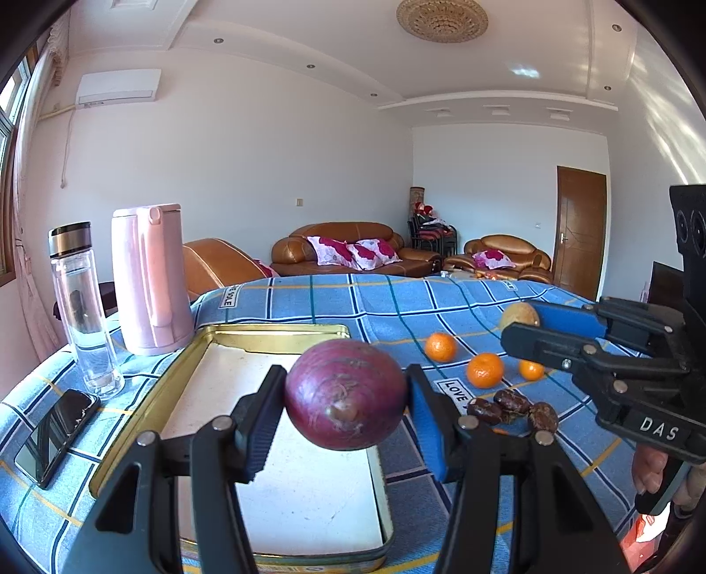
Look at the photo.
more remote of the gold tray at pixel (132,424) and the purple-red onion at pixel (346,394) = gold tray
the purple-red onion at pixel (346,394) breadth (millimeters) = 47
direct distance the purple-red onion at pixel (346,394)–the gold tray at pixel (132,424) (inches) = 7.8
